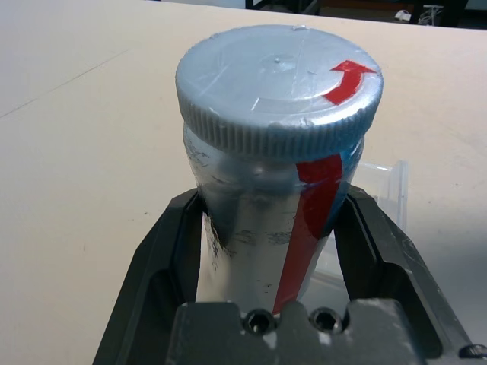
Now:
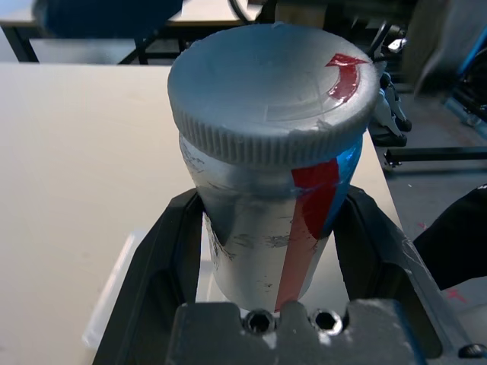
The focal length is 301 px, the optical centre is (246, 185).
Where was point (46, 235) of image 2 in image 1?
[172, 147]
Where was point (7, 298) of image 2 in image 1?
[140, 191]
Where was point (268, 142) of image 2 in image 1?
moved
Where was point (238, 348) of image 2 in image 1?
on the gripper
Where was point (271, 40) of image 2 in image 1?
moved
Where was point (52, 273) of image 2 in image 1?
[177, 179]
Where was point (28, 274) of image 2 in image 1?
[157, 176]
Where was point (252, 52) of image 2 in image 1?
moved
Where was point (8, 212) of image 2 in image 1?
[143, 124]
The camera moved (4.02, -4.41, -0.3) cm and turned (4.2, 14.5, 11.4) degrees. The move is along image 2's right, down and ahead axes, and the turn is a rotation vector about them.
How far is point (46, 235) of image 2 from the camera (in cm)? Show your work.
In image 1: (172, 147)
Lens distortion: small
With the camera's turn undone = (172, 147) rotated by (-4.2, -14.5, -11.4) degrees = (80, 191)
Disparity in y = 191 - 235 = -44 px
Pixels from centre = 191 - 185 = 6 px
Depth = (focal length * move down - pixels from centre * move ahead) / disparity = (301 * (-4.41) - 6 * (-0.3)) / (-44) = (-1327.41 - (-1.8)) / (-44) = -1325.61 / (-44) = 30.1 cm
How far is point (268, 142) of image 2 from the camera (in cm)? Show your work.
In image 1: it moved, so can't triangulate
Depth ≈ 7.0 cm
